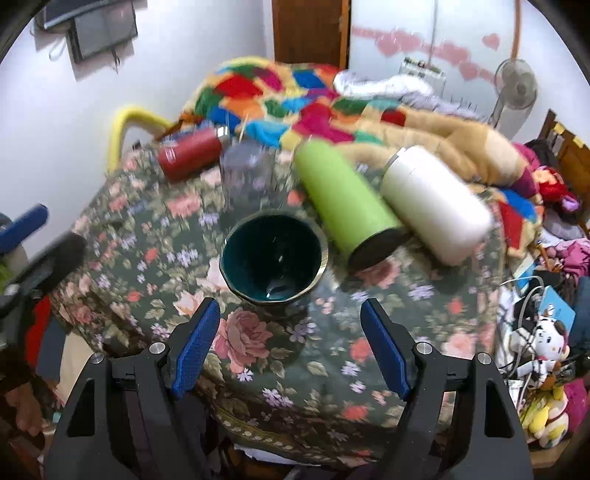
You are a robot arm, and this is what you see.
Input: Where along the depth axis is the surface at 123,92, counting from the camera?
Output: ~80.4 cm
Input: What's the distance to the surface at 309,341 from the camera position?
Output: ~19.4 cm
Input: Please compute the straight-line distance between the surface at 123,92 and the surface at 98,252.
Output: ~113.1 cm
Input: Is the surface at 258,340 less than 30 cm out from the lens? True or false?
Output: True
Input: How far does the surface at 341,176 lie from the point of view of this shot?
Output: ~22.8 cm
Input: Distance from camera: which is greater, the surface at 471,213 or the surface at 286,107?
Output: The surface at 286,107
Input: What's the straight distance from the surface at 341,176 over to the surface at 471,213?
Output: ~14.2 cm
Input: How long would a straight line from the surface at 309,341 to the surface at 258,340 be?
Output: ~4.7 cm
